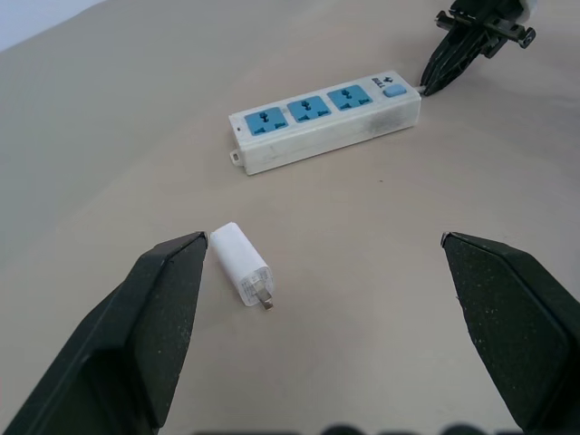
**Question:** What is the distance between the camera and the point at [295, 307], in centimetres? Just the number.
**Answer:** 23.5

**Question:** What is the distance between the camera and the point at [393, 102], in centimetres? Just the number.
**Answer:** 31.8

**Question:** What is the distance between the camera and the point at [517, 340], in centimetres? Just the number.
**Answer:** 7.0

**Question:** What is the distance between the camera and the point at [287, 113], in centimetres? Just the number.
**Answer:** 31.9

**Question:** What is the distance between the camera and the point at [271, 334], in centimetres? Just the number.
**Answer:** 22.4

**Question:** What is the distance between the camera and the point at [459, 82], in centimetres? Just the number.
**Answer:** 38.1

